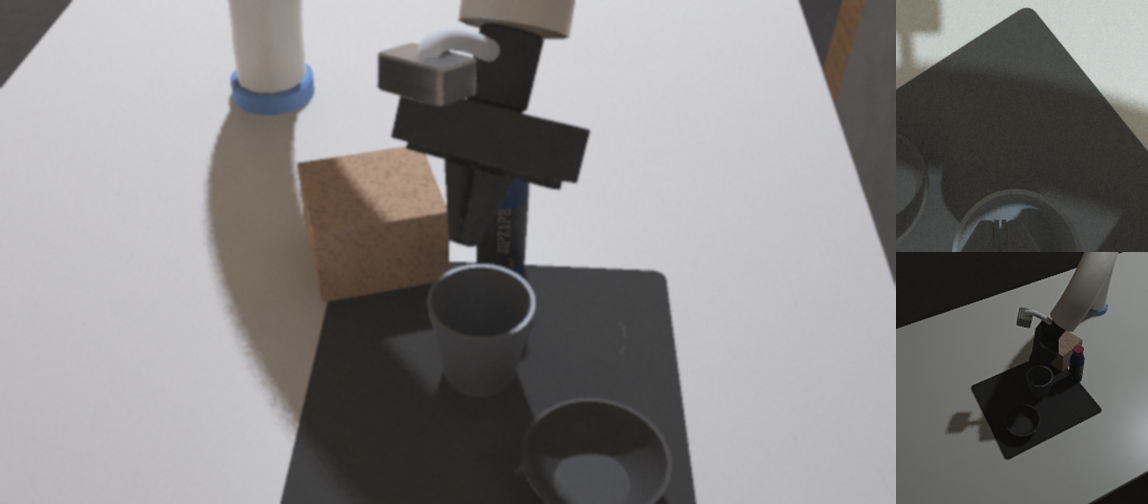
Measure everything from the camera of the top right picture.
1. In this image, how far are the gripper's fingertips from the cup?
I'd put it at 14.2 centimeters.
